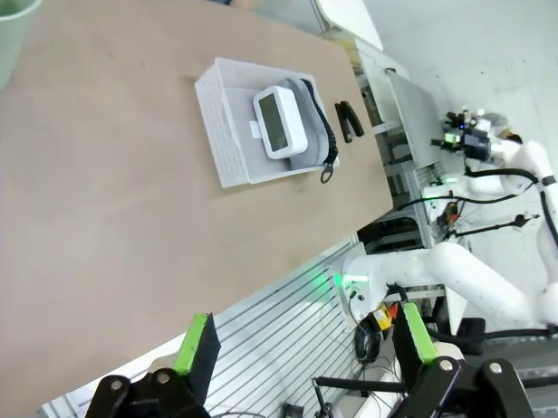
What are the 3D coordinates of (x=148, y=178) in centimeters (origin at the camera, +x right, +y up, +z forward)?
(-18.6, 4.4, 44.2)

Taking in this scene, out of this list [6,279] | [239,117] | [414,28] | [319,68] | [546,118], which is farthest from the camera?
[414,28]

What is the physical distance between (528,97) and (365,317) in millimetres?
2999

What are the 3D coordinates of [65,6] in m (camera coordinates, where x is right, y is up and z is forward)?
(-0.328, 0.315, 0.360)

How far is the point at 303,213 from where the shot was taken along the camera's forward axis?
2.285ft

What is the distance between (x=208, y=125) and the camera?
0.532m

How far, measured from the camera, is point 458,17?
262.6 cm

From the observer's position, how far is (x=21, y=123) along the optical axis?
12.16 inches

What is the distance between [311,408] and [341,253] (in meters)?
0.498

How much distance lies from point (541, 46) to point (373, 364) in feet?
10.910

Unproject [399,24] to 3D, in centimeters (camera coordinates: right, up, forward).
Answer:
(129.1, 199.9, 300.6)

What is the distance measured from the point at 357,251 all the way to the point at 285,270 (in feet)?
1.708

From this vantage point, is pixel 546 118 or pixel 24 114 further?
pixel 546 118

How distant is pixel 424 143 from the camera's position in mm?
2009

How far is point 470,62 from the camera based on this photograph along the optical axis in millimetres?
2761

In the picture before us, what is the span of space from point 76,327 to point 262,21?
763mm

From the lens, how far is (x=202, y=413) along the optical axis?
0.075m

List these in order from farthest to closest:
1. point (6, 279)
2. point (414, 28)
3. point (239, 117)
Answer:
point (414, 28), point (239, 117), point (6, 279)

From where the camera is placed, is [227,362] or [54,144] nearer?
[54,144]

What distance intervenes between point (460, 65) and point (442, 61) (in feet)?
0.667

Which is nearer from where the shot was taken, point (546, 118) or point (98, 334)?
point (98, 334)

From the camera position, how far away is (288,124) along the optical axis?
59.9 centimetres

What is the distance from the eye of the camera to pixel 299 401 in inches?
30.29
